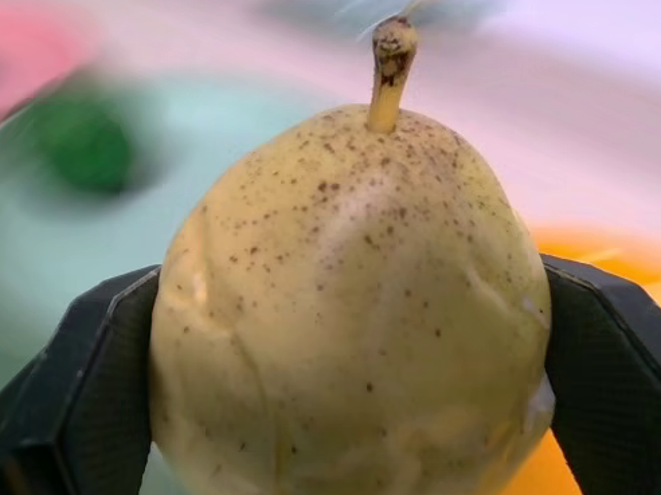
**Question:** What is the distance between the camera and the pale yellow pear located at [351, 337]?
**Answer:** It's about 7 cm away.

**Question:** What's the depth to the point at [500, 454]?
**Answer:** Looks like 8 cm.

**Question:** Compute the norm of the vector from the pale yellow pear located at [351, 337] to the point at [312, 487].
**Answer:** roughly 2 cm

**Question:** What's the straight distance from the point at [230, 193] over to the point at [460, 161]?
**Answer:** It's about 3 cm.

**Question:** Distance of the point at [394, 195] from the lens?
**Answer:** The camera is 7 cm from the point at [394, 195].

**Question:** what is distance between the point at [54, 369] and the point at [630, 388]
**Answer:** Estimated: 7 cm.

